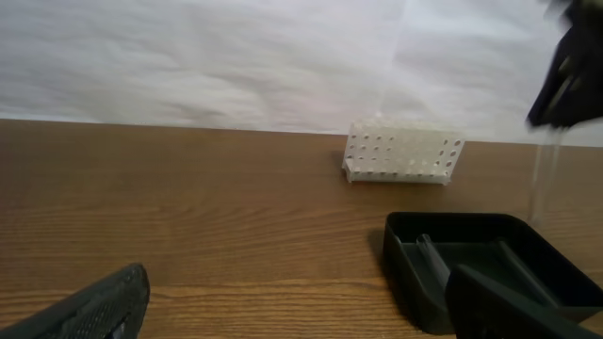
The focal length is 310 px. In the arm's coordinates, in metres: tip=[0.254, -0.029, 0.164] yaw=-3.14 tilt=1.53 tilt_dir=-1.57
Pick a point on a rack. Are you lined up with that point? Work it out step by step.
Rack: at (403, 153)
Spot straight below the gripper: below the picture
Gap right in the picture ≈ 0.175 m
Gap up in the picture ≈ 0.378 m
Picture right, in the arm's axes = (cos(yaw), sin(yaw)) = (cos(-3.14), sin(-3.14)) = (-1.000, -0.002)
Picture up, in the arm's axes = (-sin(yaw), cos(yaw)) = (0.002, -1.000)
Move = gap right × picture right + gap up × picture up = 0.175 × (-1.000, -0.002) + 0.378 × (0.002, -1.000) = (-0.174, -0.378) m
Goal = tip + move = (0.254, -0.029) + (-0.174, -0.378) = (0.080, -0.407) m
Distance to move = √((-0.174)² + (-0.378)²) = 0.416 m
Lined up (within 0.02 m)? 0.416 ≥ 0.02, so no
